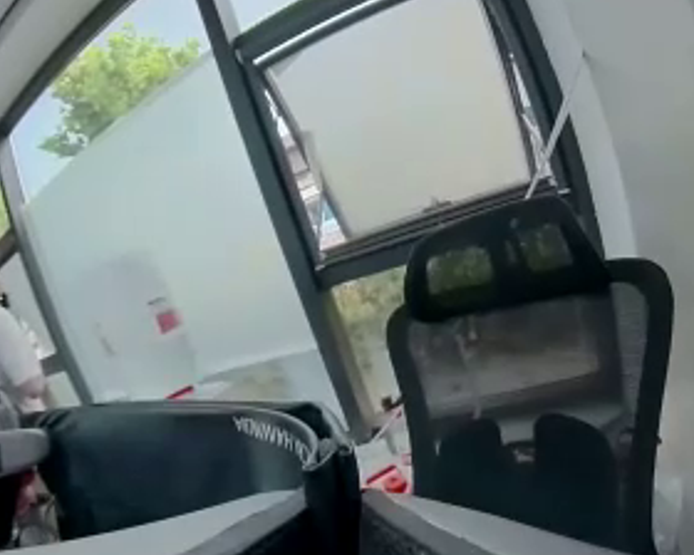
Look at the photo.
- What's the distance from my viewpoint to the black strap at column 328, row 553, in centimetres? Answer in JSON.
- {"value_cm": 9.0}
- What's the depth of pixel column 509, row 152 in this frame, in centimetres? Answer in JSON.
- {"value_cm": 125.3}
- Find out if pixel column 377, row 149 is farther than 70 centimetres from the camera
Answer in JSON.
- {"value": true}
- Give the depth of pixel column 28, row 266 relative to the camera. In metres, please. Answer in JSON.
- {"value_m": 1.764}
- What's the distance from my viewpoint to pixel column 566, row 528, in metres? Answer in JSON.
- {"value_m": 0.476}
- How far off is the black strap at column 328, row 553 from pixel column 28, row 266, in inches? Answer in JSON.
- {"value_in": 98.0}
